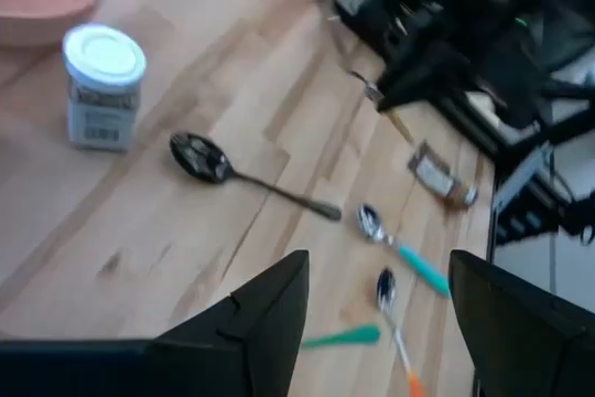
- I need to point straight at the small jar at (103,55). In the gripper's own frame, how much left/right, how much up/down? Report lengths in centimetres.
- Aligning the claw with the small jar at (103,55) in the tool frame takes 17.2 cm to the left and 6.6 cm up.
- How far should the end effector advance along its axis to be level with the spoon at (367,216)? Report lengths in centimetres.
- Counting only the direction the gripper points, the spoon at (367,216) is ahead of the jaw tips by 31.7 cm.
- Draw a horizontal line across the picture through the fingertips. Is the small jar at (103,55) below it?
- No.
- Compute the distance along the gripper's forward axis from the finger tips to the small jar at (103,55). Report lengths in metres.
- The forward offset of the small jar at (103,55) from the gripper's fingertips along the gripper's axis is 0.152 m.
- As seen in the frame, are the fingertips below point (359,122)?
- Yes.
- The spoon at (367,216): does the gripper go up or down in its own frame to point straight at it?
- To aim directly at the spoon at (367,216), the end effector must shift, in its own frame, down.
